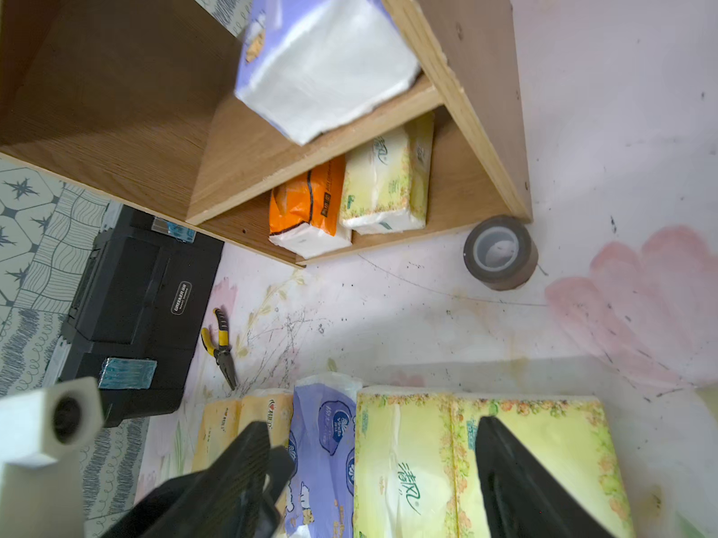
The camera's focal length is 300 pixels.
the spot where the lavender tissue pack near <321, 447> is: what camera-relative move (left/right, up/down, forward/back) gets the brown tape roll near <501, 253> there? 15.9 cm to the left, then 17.3 cm down, then 3.1 cm forward
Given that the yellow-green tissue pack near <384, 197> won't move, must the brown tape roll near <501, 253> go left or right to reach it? left
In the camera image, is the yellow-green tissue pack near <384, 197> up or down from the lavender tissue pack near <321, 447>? up
